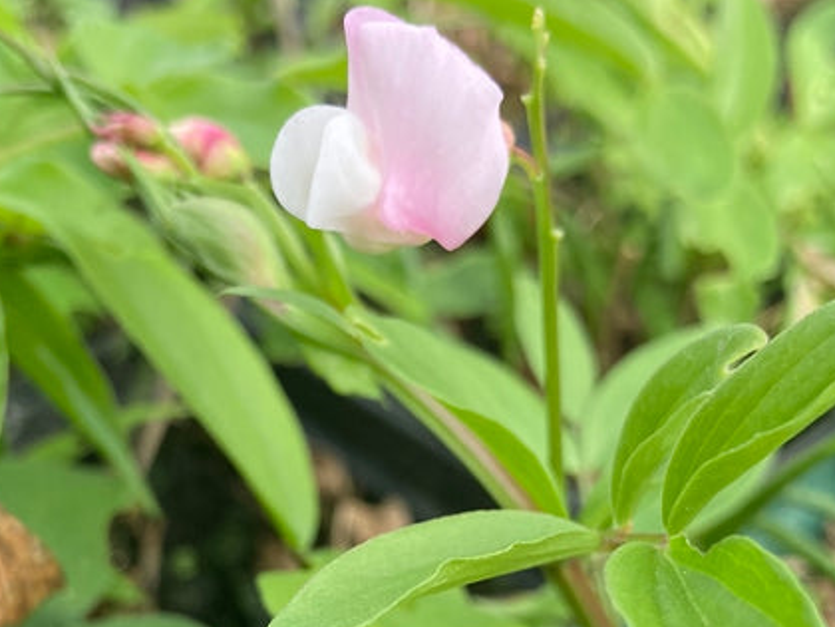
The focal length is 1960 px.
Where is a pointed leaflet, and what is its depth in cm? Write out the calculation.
Location: (175, 333)
Edges: (28, 162), (315, 528)
Size in pixels = sqrt((315 - 28)^2 + (528 - 162)^2) = 465 px
Actual size: about 5.1 cm
Depth = focal length * actual size / size in pixels = 1960 * 5.1 / 465 = 21.5 cm
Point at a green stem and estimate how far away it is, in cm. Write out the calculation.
Location: (547, 239)
Edges: (535, 12), (559, 482)
Size in pixels = sqrt((559 - 535)^2 + (482 - 12)^2) = 471 px
Actual size: about 4.1 cm
Depth = focal length * actual size / size in pixels = 1960 * 4.1 / 471 = 17.1 cm
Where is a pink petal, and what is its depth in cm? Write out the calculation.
Location: (426, 126)
Edges: (378, 8), (468, 237)
Size in pixels = sqrt((468 - 378)^2 + (237 - 8)^2) = 246 px
Actual size: about 2.0 cm
Depth = focal length * actual size / size in pixels = 1960 * 2.0 / 246 = 15.9 cm
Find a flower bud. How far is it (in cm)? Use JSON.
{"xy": [211, 148], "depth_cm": 19.3}
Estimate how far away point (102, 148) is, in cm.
18.5
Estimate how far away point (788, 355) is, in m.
0.16
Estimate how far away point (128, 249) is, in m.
0.21
